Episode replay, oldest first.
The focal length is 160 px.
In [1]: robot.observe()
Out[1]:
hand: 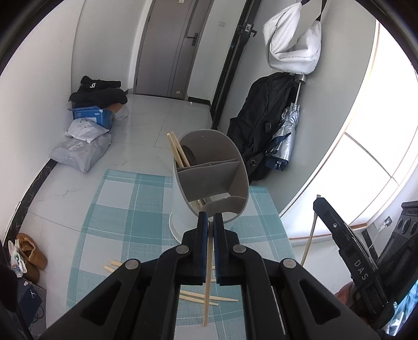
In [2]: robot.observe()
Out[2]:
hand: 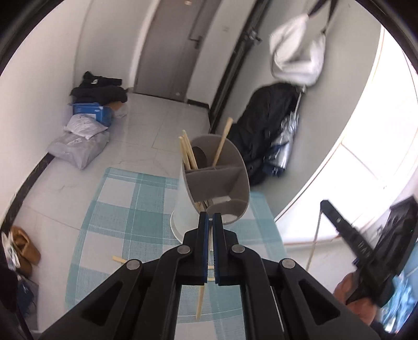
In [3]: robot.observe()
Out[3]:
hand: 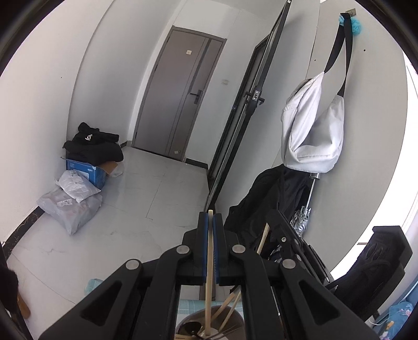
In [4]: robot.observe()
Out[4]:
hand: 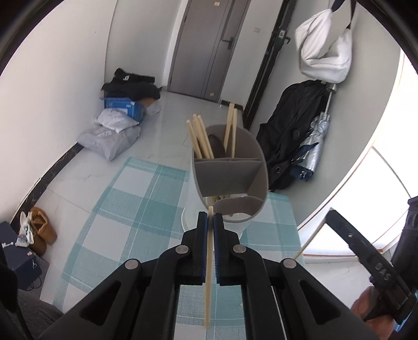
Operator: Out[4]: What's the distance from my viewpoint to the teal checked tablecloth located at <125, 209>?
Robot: About 27.9 centimeters.
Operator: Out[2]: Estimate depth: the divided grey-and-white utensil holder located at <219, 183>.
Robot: About 26.4 centimeters.
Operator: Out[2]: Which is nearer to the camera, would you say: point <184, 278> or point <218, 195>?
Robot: Point <184, 278>.
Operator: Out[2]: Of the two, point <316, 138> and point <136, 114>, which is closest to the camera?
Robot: Point <316, 138>.
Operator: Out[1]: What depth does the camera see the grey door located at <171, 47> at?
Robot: About 169.0 centimeters.
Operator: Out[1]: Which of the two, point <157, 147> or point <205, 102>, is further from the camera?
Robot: Point <205, 102>.
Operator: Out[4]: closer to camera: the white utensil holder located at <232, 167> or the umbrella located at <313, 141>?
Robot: The white utensil holder.
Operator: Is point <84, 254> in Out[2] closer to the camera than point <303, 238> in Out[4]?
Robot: Yes.
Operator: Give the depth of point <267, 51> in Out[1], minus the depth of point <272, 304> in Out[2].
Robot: 30.8 centimeters.
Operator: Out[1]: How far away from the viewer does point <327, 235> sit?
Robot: About 80.0 centimeters.
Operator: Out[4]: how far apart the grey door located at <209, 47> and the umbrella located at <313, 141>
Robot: About 226.8 centimeters.
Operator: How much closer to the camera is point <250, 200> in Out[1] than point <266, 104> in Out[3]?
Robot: 49.4 centimeters.
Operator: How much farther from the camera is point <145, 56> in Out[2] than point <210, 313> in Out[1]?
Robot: 154.9 centimeters.
